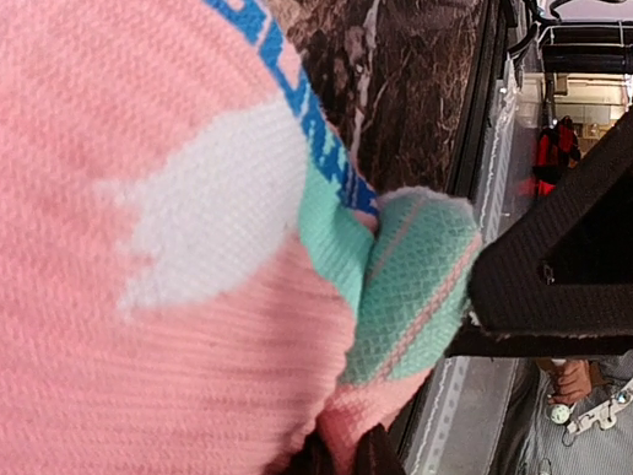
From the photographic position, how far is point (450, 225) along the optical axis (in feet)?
0.272

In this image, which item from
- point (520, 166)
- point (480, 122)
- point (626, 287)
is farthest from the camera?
point (520, 166)

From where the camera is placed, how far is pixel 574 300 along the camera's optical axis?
7.7 cm

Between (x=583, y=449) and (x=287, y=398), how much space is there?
1.019m

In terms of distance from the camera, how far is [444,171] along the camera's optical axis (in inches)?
7.63

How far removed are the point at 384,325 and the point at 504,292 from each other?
2.7 cm

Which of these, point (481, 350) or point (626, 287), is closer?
point (626, 287)

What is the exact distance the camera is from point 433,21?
0.558 feet

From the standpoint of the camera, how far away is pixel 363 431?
80mm

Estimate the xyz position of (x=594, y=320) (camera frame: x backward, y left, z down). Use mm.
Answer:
(-74, -58, 18)

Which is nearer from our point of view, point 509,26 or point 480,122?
point 480,122

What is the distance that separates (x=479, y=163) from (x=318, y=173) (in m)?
0.208

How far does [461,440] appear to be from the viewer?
0.292 m

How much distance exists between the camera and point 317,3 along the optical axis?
99 millimetres

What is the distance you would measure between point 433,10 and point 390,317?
0.506 ft

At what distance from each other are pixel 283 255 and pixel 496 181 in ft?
0.830

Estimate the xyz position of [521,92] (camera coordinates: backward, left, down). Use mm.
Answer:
(-395, -219, -154)

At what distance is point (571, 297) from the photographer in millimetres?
77

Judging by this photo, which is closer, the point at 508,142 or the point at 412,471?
the point at 412,471

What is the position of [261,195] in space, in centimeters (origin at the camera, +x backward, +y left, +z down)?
(-6.4, 0.8, -0.6)

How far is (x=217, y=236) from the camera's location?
60mm

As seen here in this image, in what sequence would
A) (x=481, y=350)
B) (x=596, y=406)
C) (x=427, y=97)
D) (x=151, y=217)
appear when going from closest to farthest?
(x=151, y=217) < (x=481, y=350) < (x=427, y=97) < (x=596, y=406)
